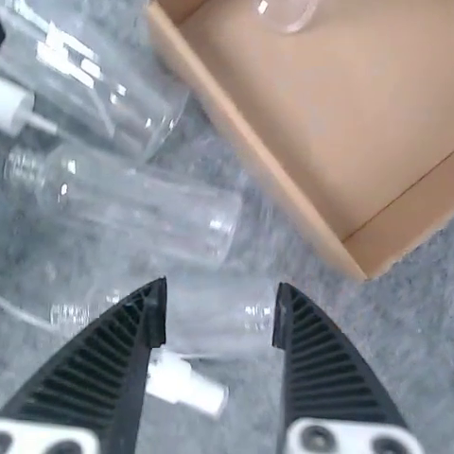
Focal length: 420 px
How wide does the hand have to open to take the bottle seen at (147, 208)?
Options: 2.7 cm | 4.2 cm | 6.4 cm
-> 4.2 cm
Compute the norm of the vector from the bottle seen at (147, 208) to the cardboard box seen at (368, 115).
Options: 14.2 cm | 3.6 cm | 5.7 cm | 9.0 cm
-> 14.2 cm
Camera distance of the bottle seen at (147, 208)?
Options: 36.6 cm | 24.4 cm | 55.0 cm
-> 24.4 cm
The bottle seen at (147, 208) — real length?
Options: 42.2 cm | 28.7 cm | 13.3 cm | 19.5 cm
-> 13.3 cm
